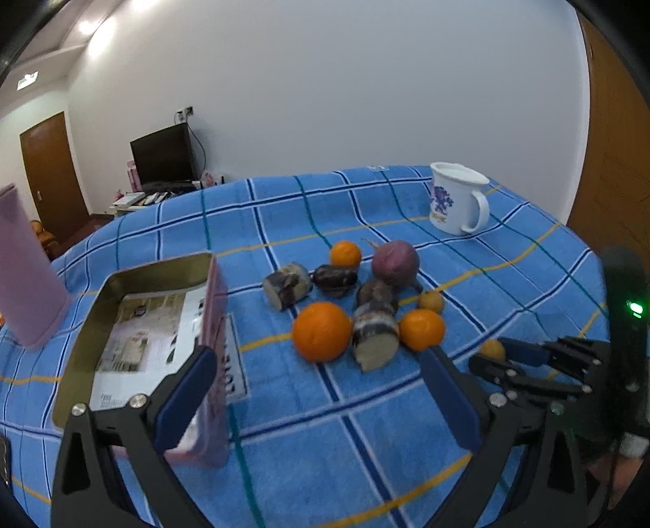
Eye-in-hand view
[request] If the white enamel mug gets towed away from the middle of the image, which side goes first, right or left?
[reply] right
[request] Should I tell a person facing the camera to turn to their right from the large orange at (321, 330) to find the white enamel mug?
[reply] no
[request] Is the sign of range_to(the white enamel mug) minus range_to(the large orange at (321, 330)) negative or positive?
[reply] positive
